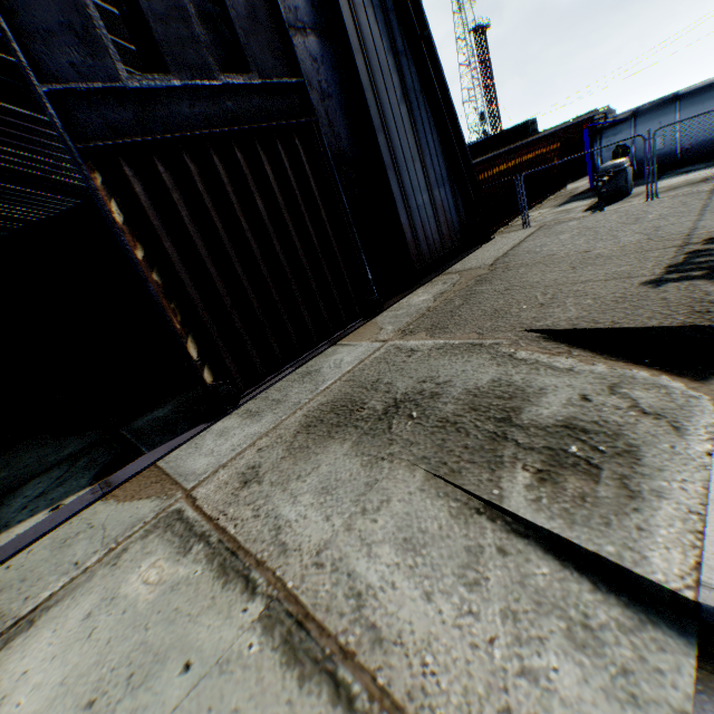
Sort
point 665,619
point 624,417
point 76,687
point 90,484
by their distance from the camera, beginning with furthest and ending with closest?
point 90,484, point 624,417, point 76,687, point 665,619

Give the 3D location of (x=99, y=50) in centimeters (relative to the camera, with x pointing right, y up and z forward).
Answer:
(-360, 429, 500)

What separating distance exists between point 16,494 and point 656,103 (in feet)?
83.1

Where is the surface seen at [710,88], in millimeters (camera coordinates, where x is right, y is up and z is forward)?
(14249, 10827, 14406)

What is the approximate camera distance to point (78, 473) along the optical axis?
613cm

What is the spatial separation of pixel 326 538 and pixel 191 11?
8.04m

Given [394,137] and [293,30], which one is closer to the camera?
[293,30]

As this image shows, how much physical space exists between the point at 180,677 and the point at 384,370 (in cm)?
413

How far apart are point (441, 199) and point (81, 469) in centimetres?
1118

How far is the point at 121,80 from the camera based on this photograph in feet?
17.0

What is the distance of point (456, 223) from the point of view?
11680 mm

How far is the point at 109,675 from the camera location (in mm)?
2545

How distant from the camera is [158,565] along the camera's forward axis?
3.40m

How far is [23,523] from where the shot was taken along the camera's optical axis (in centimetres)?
513

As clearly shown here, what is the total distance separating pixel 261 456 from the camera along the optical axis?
456 cm

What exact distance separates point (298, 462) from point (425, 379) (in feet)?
6.63

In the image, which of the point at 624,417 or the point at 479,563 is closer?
the point at 479,563

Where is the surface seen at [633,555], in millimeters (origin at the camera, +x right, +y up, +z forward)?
(1929, -1383, 2494)

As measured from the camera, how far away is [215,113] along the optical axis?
6113 mm

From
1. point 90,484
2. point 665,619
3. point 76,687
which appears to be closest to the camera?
point 665,619

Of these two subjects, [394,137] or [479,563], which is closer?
[479,563]

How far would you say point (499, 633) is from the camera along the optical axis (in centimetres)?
234

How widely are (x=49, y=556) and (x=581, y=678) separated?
534 centimetres
